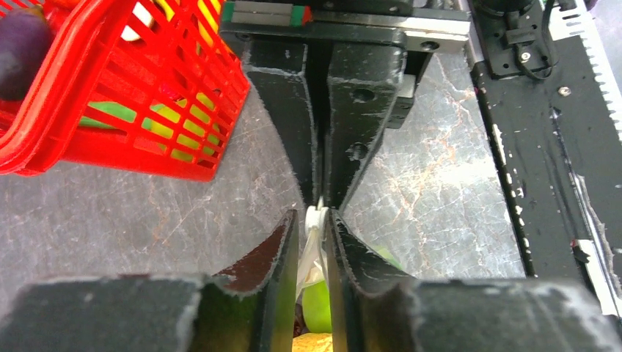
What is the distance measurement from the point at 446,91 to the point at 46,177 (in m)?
0.540

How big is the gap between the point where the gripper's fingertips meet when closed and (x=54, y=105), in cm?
14.4

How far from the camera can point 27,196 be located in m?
0.436

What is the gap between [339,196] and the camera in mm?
147

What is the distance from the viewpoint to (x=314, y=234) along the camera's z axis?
0.150 metres

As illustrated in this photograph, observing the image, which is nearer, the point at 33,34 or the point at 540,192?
the point at 540,192

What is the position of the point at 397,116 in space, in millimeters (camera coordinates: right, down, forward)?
(42, -31, 163)

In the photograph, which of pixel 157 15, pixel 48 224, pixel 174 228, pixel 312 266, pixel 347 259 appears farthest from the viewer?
pixel 48 224

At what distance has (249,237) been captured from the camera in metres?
0.369

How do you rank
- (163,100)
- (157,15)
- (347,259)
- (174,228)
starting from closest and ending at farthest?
(347,259) → (157,15) → (163,100) → (174,228)

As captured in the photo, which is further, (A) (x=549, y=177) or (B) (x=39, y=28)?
(B) (x=39, y=28)

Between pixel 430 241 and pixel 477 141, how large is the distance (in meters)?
0.121

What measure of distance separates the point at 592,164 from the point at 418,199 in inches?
6.87

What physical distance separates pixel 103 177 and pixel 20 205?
5.13 inches

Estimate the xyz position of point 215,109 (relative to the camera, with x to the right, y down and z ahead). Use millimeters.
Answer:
(-107, -71, 336)

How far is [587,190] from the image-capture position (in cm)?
31.5

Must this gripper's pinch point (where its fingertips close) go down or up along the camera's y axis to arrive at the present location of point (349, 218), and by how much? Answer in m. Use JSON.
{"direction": "down", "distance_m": 0.027}

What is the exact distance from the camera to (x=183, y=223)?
1.271 ft

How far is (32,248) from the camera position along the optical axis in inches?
16.45

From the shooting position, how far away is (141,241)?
392mm

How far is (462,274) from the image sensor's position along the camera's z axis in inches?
12.67

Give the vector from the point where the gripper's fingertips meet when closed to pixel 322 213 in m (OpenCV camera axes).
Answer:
(0.005, -0.001, 0.002)

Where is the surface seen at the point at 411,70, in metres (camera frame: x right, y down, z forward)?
(0.042, -0.047, 0.138)

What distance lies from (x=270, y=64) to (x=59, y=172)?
0.480 metres

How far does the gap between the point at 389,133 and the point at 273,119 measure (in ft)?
0.865

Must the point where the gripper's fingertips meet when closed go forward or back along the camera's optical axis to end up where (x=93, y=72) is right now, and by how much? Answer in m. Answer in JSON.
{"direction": "forward", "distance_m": 0.027}

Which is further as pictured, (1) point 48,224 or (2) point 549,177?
(1) point 48,224
